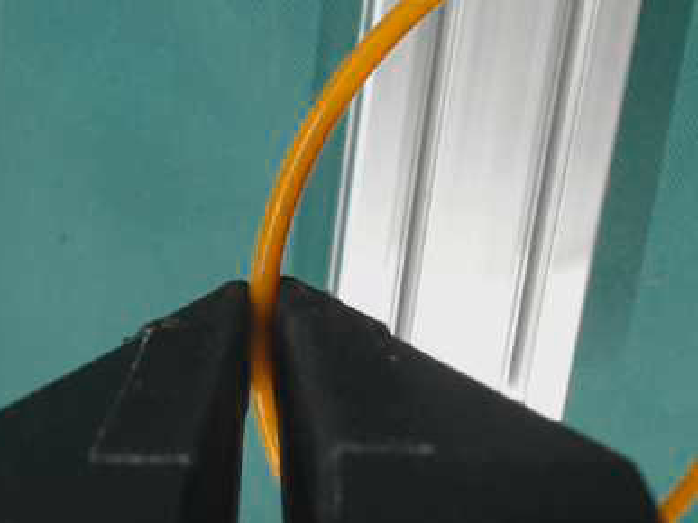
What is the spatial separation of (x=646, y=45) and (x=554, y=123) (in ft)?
0.14

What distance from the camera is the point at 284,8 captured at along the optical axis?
0.963 ft

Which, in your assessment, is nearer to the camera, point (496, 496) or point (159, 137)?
point (496, 496)

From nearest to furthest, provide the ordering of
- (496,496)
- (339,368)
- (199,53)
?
(496,496), (339,368), (199,53)

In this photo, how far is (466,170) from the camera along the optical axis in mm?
280

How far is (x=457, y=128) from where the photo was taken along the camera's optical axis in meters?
0.28

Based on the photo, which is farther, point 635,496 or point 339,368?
point 339,368

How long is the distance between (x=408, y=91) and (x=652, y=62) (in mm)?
71

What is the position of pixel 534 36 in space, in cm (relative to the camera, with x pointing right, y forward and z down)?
(4.2, 27.0, -5.1)

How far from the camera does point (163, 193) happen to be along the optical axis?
0.31 meters

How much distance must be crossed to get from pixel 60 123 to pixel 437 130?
0.318ft

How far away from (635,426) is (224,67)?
0.16 meters

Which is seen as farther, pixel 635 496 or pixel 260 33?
pixel 260 33

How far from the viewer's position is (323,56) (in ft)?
0.98

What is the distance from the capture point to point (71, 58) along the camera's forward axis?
29.1cm

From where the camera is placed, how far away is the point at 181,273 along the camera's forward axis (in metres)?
0.32

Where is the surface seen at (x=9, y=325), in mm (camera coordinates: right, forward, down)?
(-93, 317, 18)

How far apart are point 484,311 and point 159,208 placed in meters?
0.09

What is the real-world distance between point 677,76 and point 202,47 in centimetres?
12.1

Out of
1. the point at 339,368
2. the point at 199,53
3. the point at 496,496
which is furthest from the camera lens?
the point at 199,53

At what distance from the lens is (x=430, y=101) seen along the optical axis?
10.83 inches

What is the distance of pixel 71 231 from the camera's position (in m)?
0.31

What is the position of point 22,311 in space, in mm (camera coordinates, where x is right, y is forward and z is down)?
(-90, 316, 14)
